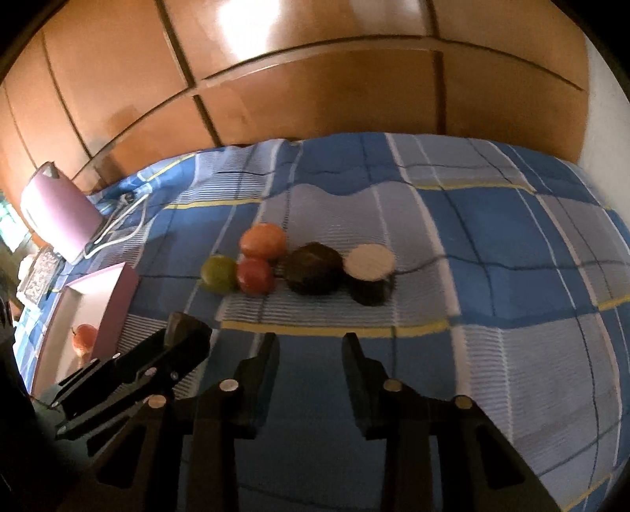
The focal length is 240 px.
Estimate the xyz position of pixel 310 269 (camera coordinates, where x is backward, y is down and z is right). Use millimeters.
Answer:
(-165, -4, 1)

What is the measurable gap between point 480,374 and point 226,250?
0.233m

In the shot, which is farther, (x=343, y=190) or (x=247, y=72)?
(x=247, y=72)

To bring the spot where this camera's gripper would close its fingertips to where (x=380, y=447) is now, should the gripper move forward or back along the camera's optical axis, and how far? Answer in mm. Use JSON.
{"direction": "back", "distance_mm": 30}

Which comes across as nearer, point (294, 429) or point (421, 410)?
point (421, 410)

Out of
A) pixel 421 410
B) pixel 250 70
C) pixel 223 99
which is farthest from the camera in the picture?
pixel 223 99

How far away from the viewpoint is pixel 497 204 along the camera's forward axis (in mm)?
176

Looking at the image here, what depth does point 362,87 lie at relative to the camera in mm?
273

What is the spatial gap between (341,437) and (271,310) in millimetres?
100

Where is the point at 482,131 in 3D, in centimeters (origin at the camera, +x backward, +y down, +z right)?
(-27.4, -24.1, 29.0)

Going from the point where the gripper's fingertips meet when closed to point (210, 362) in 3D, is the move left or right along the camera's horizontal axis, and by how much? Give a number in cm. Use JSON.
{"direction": "left", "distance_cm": 7.2}

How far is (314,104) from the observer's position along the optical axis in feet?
0.999

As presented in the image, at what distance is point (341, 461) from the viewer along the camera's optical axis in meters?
0.099

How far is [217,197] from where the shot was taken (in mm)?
281

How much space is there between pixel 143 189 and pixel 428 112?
585 mm

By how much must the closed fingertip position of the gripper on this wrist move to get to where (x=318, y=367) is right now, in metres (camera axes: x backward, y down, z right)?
(-0.010, 0.019, 0.004)

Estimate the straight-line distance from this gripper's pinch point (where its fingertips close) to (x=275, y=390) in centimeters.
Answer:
4.1

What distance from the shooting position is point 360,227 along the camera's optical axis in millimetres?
201

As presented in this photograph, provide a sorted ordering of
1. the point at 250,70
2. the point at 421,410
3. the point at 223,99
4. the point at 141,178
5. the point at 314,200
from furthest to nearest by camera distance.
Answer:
1. the point at 141,178
2. the point at 223,99
3. the point at 250,70
4. the point at 314,200
5. the point at 421,410

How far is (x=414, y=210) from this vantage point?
0.613 ft

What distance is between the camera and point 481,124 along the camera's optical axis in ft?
0.870

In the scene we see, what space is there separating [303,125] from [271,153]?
92 mm

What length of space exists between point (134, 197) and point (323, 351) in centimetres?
56.6

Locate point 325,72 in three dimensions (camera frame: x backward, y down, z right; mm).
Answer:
(-261, -295, 23)

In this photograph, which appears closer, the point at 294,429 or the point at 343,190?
the point at 294,429

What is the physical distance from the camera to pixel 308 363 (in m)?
0.142
